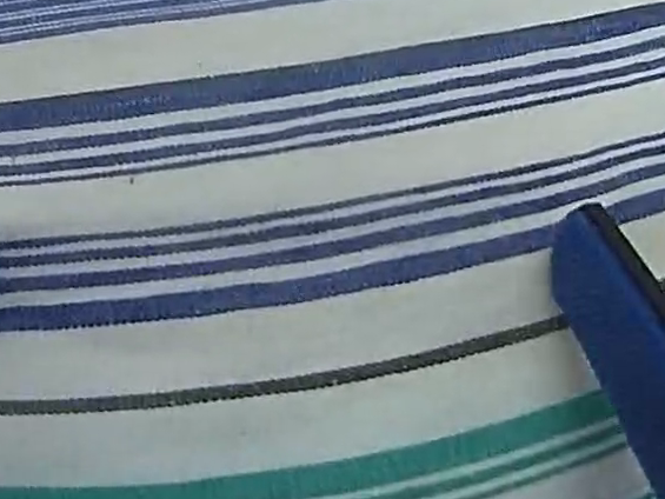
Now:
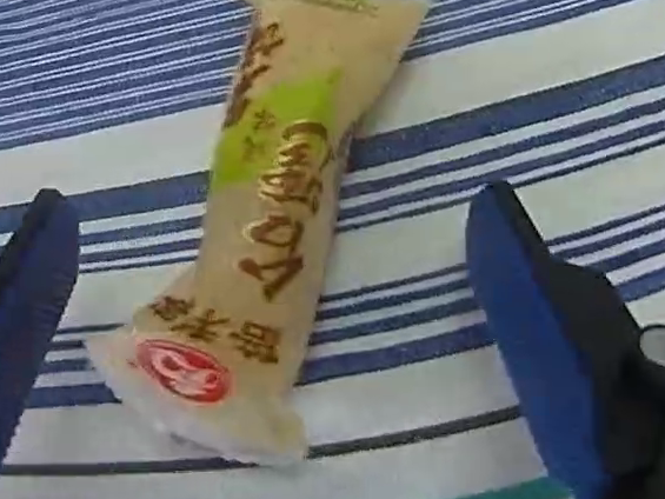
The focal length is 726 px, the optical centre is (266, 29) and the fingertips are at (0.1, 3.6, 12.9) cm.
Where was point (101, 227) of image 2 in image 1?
out of view
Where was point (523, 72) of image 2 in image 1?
[439, 21]
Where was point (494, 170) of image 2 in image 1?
[414, 107]
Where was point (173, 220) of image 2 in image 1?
[65, 139]
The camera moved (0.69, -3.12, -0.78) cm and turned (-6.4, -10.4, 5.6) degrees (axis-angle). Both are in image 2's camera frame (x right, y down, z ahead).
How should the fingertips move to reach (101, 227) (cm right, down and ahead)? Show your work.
In image 1: out of view, so can't triangulate
Depth ~ 14.6 cm
Right of the camera ~ -3.5 cm
Down from the camera ~ 4.2 cm
Offset = (right, down, depth) - fingertips = (-3.5, 4.2, 14.6) - (0.1, 3.6, 12.9) = (-3.6, 0.6, 1.7) cm
Between the fingers? maybe
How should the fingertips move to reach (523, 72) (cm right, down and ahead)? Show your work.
In image 1: (439, 21)
Lens distortion: small
Without the rotation = (439, 21) rotated by (6.4, 10.4, -5.6) degrees = (583, -89)
Parallax in y = -89 - 72 = -161 px
Pixels from centre = -89 - 29 = -118 px
Depth = (focal length * move down - pixels from centre * move ahead) / parallax = (726 * (-3.12) - (-118) * (-0.78)) / (-161) = (-2265.12 - 92.04) / (-161) = -2357.16 / (-161) = 14.6 cm
Right of the camera ~ 5.4 cm
Down from the camera ~ 0.9 cm
Offset = (right, down, depth) - fingertips = (5.4, 0.9, 14.6) - (0.1, 3.6, 12.9) = (5.3, -2.7, 1.7) cm
Between the fingers? no
